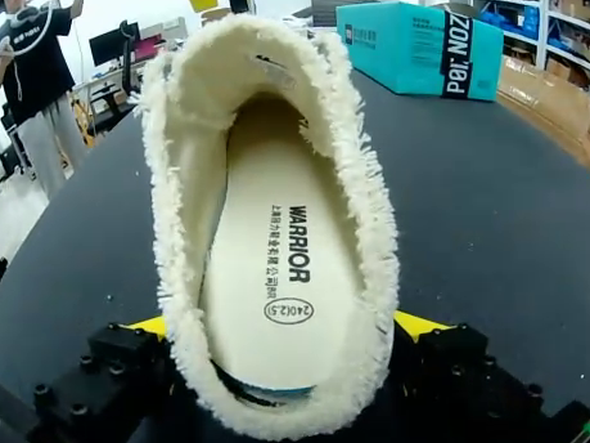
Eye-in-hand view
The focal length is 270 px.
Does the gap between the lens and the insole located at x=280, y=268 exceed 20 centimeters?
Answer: No
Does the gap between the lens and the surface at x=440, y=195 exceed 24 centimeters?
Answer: No
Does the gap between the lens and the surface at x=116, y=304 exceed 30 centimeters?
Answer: No
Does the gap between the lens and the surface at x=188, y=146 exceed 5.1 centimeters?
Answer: Yes
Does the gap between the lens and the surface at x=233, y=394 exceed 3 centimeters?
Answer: Yes
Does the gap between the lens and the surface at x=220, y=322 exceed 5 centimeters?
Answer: Yes
